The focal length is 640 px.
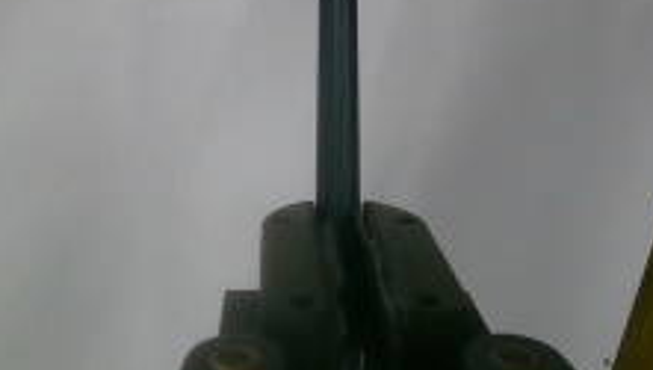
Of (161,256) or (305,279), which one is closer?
(305,279)

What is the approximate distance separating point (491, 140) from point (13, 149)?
143 mm

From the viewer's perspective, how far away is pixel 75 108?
0.602 feet

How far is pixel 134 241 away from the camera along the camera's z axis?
0.583 ft

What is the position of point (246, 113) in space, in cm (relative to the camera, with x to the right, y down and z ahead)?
(-2.4, -2.1, 19.2)

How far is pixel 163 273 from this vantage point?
0.177 m

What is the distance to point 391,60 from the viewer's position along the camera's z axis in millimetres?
204

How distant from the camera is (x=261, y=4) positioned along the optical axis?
7.91 inches

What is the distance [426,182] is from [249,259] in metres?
0.058

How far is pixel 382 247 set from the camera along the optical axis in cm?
8.8

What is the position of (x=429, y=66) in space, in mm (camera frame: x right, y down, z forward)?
(32, -37, 206)

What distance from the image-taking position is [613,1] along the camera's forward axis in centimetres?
22.2

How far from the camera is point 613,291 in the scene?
199 millimetres

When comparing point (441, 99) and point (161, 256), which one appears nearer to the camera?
point (161, 256)

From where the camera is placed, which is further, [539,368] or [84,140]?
[84,140]

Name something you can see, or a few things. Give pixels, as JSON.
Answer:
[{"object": "thin dark stick", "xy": [335, 39]}]

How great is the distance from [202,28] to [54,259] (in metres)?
0.081
